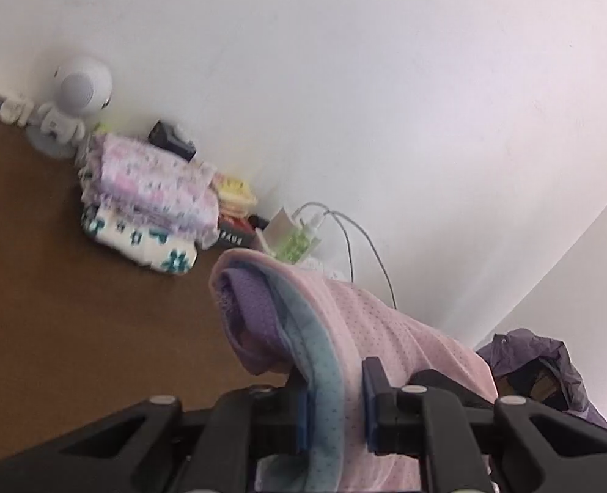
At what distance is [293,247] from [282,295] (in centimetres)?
55.8

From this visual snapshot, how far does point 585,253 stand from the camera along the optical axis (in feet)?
4.004

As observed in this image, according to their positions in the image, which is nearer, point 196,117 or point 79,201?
point 79,201

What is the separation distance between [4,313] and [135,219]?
19.2 centimetres

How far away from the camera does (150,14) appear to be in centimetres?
53.9

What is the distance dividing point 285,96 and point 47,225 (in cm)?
41.3

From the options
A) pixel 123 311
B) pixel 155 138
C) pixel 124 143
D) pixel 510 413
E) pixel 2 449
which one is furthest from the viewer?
pixel 155 138

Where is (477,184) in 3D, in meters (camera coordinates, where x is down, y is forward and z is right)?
(-0.139, 0.946, 0.382)

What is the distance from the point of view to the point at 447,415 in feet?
0.286

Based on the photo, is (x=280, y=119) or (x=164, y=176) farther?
(x=280, y=119)

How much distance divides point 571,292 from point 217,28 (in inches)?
48.19

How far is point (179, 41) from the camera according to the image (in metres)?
0.577

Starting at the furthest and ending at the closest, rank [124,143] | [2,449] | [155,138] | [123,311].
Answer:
[155,138], [124,143], [123,311], [2,449]

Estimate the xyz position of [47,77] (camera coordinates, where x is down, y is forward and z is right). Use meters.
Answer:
(-0.236, 0.529, -0.359)

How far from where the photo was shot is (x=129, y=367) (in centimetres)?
36.0

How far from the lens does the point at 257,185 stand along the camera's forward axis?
76.3 cm

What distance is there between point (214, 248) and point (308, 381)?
0.541m

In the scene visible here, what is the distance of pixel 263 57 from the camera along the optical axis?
63.5cm

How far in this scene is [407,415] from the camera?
0.333 ft

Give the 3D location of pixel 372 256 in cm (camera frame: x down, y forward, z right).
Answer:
(2.1, 96.2, 14.7)

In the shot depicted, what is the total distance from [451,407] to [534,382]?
100.5cm

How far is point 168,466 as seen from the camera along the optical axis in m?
0.077

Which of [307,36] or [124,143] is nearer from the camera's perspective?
[124,143]
